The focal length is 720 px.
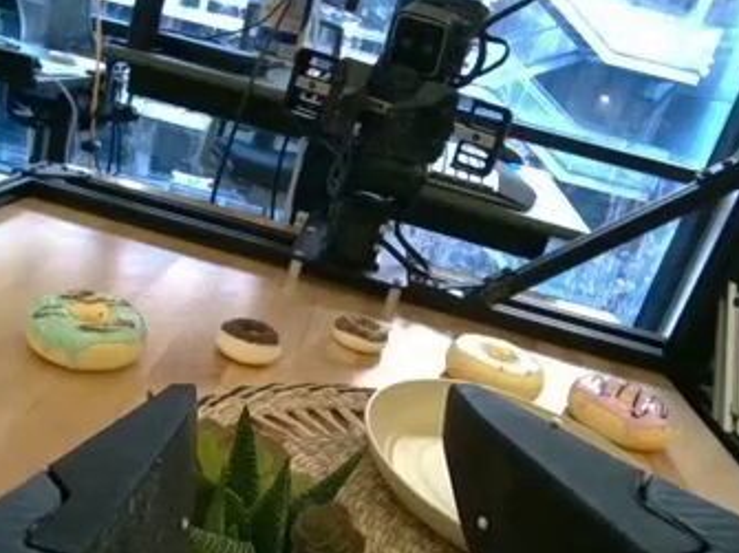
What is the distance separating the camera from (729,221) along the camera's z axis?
794 millimetres

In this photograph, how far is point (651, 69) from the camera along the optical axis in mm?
3116

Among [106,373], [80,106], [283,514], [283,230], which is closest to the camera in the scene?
[283,514]

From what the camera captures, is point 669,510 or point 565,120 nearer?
point 669,510

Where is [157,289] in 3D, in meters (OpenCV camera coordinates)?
(-0.191, 0.012, 0.624)

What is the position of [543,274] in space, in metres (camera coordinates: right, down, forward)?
(0.183, -0.002, 0.807)

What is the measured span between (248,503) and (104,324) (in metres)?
0.294

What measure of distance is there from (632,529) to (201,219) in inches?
31.63

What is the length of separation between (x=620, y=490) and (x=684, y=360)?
0.805m

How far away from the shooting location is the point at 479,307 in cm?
80.4

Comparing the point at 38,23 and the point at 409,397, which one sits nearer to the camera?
the point at 409,397

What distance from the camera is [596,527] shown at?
72 mm

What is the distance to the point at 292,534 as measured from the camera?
21.3 centimetres

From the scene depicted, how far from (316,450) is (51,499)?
1.258 ft

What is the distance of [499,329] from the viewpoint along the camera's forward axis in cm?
80.8

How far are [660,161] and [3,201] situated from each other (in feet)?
9.717

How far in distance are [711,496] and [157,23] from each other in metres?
1.053

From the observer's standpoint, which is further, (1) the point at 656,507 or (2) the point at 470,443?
(2) the point at 470,443

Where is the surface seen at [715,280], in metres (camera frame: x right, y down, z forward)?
(0.351, 0.006, 0.795)

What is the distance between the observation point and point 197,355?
0.523 metres

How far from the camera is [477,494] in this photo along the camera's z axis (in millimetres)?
97

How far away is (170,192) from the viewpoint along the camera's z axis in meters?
0.885

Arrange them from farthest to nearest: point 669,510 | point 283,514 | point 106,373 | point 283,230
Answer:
point 283,230
point 106,373
point 283,514
point 669,510
